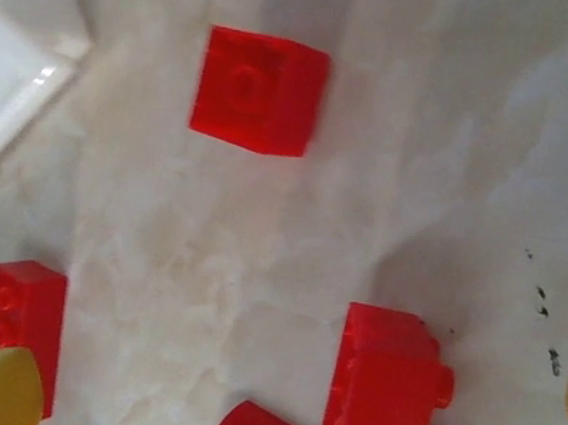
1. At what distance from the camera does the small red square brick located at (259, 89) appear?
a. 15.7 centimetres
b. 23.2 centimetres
a.
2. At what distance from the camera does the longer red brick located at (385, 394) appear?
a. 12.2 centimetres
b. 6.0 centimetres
a.
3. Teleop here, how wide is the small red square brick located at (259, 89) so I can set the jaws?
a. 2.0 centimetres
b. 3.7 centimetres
b.
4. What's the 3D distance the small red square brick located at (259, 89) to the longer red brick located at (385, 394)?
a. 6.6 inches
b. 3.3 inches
b.
